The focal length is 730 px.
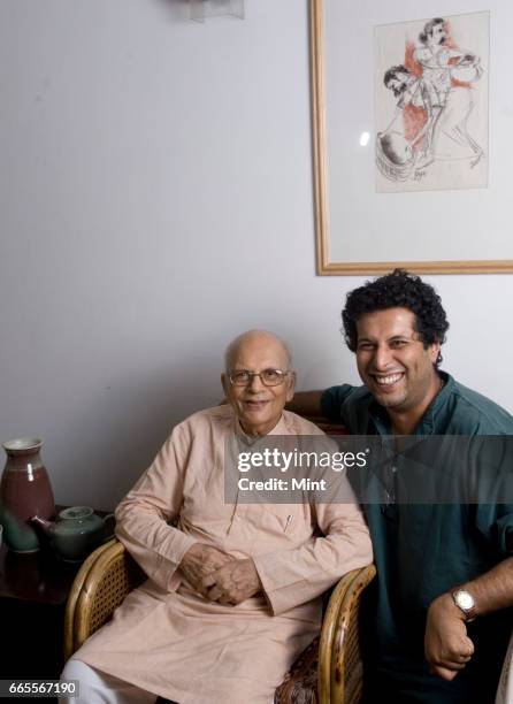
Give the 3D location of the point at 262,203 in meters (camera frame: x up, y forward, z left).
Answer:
(0.48, 2.34, -0.02)

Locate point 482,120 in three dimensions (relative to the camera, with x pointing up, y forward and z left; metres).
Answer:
(0.64, 2.03, -0.63)

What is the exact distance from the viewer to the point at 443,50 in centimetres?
204

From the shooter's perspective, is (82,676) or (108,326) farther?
(108,326)

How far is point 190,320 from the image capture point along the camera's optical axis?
251 cm

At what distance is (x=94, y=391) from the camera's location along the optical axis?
273 cm

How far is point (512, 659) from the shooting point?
4.97 feet

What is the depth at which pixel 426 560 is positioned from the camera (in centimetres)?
178

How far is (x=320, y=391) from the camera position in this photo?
7.36 feet

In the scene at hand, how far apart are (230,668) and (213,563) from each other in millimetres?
268

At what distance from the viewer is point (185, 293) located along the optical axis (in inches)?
98.4

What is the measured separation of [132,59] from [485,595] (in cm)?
195

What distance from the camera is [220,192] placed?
7.84ft

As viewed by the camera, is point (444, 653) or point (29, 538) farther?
point (29, 538)

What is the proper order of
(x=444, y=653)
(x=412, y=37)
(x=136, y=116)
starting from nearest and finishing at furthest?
(x=444, y=653), (x=412, y=37), (x=136, y=116)

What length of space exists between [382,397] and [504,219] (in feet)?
2.19

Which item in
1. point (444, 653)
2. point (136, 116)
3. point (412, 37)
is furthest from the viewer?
point (136, 116)

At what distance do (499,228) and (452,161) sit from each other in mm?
231

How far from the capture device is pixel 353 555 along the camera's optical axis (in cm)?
183

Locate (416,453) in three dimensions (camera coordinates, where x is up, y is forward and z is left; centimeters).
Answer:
(-26, 185, -41)

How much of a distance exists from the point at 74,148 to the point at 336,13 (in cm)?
103

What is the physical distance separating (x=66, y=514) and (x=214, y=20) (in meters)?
1.61
